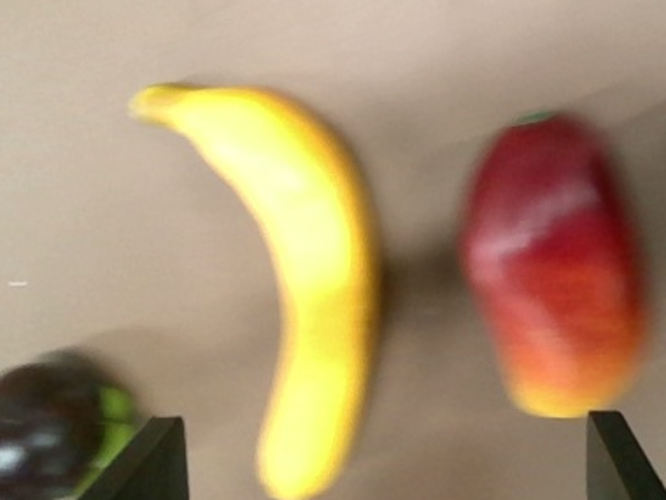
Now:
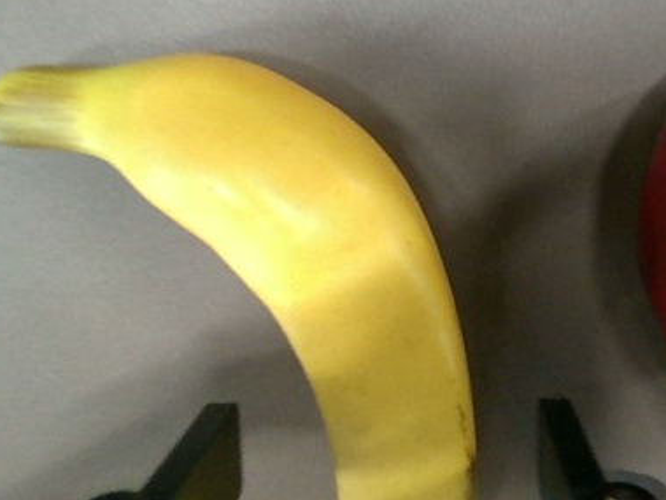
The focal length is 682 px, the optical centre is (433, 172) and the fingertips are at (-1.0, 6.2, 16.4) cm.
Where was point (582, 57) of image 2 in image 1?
[455, 113]
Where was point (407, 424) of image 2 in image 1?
[330, 292]
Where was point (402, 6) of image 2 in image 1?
[364, 72]
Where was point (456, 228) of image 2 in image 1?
[383, 200]
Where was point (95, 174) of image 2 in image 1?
[181, 144]
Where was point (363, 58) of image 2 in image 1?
[340, 97]
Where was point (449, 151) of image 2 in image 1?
[382, 156]
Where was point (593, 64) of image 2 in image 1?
[460, 117]
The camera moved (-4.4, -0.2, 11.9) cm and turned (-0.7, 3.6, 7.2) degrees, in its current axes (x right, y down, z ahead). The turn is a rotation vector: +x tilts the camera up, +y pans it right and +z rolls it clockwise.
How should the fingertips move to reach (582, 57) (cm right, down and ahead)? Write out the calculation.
In image 1: (455, 113)
Lens distortion: small
Corrected for the turn = (455, 113) rotated by (0.7, -3.6, -7.2) degrees = (404, 105)
Disparity in x = 404 − 582 = -178 px
Pixels from centre = 404 − 433 = -29 px
Depth = (focal length × move right − pixels from centre × move ahead) / disparity = (682 × (-4.4) − (-29) × 11.9) / (-178) = (-3000.8 − (-345.1)) / (-178) = -2655.7 / (-178) = 14.9 cm
Right of the camera = (x − centre x) × depth / focal length = (582 − 433) × 14.9 / 682 = 3.3 cm
Down from the camera = (y − centre y) × depth / focal length = (57 − 172) × 14.9 / 682 = -2.5 cm
From the fingertips = (right, down, depth) − fingertips = (3.3, -2.5, 14.9) − (-1.0, 6.2, 16.4) = (4.3, -8.7, -1.5) cm
Between the fingers? no
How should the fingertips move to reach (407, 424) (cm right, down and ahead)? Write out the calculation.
In image 1: (330, 292)
Lens distortion: small
Corrected for the turn = (330, 292) rotated by (0.7, -3.6, -7.2) degrees = (302, 299)
Disparity in y = 299 − 424 = -125 px
Pixels from centre = 299 − 172 = 127 px
Depth = (focal length × move down − pixels from centre × move ahead) / disparity = (682 × (-0.2) − 127 × 11.9) / (-125) = (-136.4 − 1511.3) / (-125) = -1647.7 / (-125) = 13.2 cm
Right of the camera = (x − centre x) × depth / focal length = (407 − 433) × 13.2 / 682 = -0.5 cm
Down from the camera = (y − centre y) × depth / focal length = (424 − 172) × 13.2 / 682 = 4.9 cm
From the fingertips = (right, down, depth) − fingertips = (-0.5, 4.9, 13.2) − (-1.0, 6.2, 16.4) = (0.5, -1.3, -3.2) cm
Between the fingers? maybe
